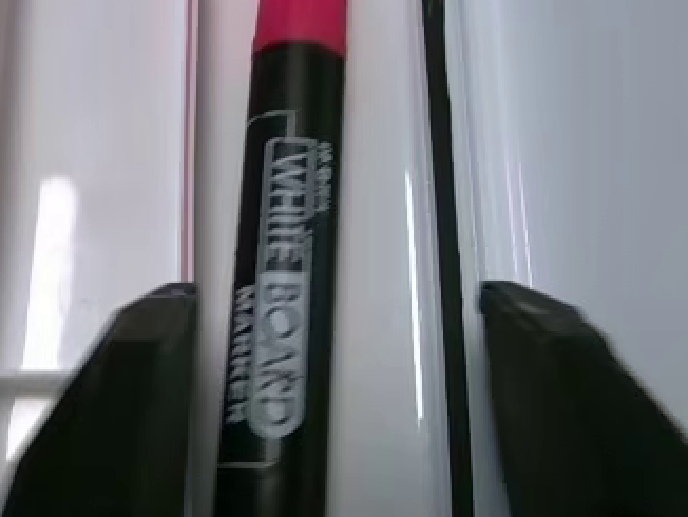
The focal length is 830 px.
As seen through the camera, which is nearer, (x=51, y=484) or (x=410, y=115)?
(x=51, y=484)

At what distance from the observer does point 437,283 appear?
0.153 meters

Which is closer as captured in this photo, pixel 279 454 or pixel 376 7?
pixel 279 454

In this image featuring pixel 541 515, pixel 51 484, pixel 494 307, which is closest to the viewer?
pixel 51 484

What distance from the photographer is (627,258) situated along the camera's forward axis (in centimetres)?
13.2

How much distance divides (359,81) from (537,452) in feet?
0.272

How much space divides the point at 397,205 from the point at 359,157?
1.1 centimetres

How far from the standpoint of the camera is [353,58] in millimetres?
161

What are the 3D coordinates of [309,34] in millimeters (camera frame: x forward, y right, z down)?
(147, -6, -39)

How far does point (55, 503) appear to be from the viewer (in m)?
0.077

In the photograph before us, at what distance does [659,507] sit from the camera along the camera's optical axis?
8.2 cm

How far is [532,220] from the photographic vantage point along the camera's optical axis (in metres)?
0.146

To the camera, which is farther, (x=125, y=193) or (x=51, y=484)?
(x=125, y=193)

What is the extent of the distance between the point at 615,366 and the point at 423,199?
0.206ft

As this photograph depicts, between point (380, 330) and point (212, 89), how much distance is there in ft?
0.176

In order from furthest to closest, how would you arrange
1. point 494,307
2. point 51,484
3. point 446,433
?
point 446,433 > point 494,307 > point 51,484

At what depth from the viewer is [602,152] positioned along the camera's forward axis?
0.139 metres

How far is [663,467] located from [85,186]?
100mm

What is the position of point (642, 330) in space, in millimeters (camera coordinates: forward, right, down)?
(128, 44, 11)

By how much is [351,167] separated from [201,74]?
0.107 ft

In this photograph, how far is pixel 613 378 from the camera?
99 mm

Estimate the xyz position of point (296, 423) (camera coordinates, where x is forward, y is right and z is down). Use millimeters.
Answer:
(128, -7, 25)

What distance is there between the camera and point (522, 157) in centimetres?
15.0
